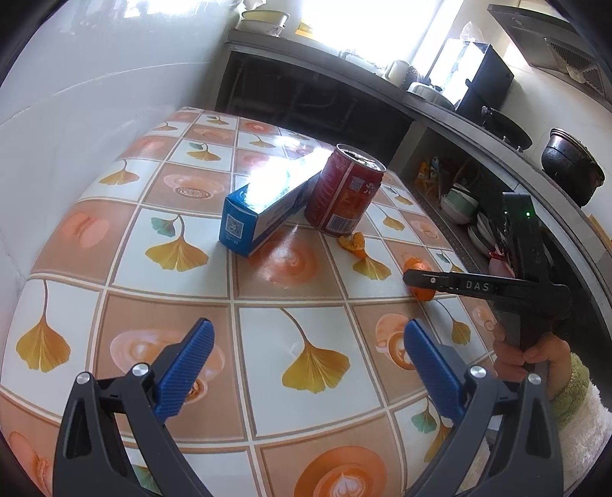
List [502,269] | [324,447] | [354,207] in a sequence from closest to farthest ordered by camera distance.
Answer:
[324,447]
[354,207]
[502,269]

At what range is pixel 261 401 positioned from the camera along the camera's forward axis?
12.0 centimetres

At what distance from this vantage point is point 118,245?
14.6 centimetres

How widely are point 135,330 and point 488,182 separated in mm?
1533

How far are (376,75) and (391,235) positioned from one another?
3.423ft

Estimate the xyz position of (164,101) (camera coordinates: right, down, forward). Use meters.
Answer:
(-0.326, -0.357, 0.378)

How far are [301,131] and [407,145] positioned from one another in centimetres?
67.2

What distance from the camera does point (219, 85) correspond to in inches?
32.61

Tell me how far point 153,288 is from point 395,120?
4.968 feet

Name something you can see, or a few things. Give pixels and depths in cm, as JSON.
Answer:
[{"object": "dark counter", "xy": [382, 88], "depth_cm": 92.5}, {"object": "carton", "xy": [264, 213], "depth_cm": 17.7}]

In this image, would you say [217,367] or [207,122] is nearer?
[217,367]

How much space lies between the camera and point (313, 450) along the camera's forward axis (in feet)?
0.346

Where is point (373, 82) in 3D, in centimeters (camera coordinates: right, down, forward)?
(33.4, -87.0, 89.6)

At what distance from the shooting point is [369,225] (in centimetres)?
31.9

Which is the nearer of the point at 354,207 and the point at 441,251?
the point at 354,207

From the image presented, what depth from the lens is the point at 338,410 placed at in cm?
13.0

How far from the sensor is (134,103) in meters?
0.250

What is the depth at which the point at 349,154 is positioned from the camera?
22.6 cm
